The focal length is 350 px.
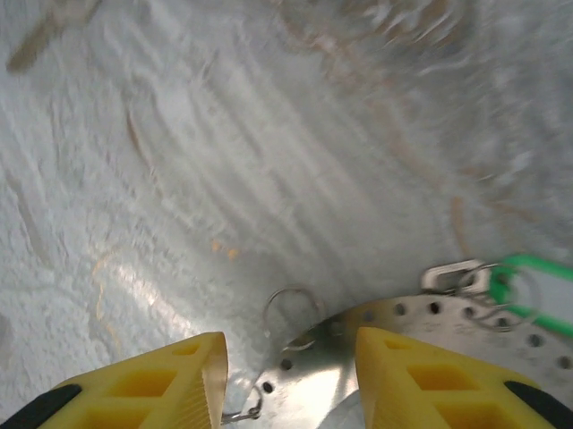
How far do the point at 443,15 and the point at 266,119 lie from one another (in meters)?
0.079

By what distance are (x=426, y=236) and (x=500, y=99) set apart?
58 mm

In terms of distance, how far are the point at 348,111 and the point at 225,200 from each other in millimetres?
59

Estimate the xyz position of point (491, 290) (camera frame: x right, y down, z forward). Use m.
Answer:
(0.074, 0.028, 0.126)

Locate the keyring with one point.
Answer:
(430, 320)

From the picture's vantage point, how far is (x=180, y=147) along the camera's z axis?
0.141m

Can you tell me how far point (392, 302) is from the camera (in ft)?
0.412

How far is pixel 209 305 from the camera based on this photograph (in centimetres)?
13.6

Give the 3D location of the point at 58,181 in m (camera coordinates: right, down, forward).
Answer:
(-0.096, -0.014, 0.146)

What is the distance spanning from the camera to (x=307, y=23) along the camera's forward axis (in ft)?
0.455

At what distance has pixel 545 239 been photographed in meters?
0.125

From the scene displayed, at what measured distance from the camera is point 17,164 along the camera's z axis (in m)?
0.148

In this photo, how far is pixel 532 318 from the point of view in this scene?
0.408ft

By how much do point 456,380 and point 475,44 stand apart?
0.122 meters

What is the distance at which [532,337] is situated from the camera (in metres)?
0.124
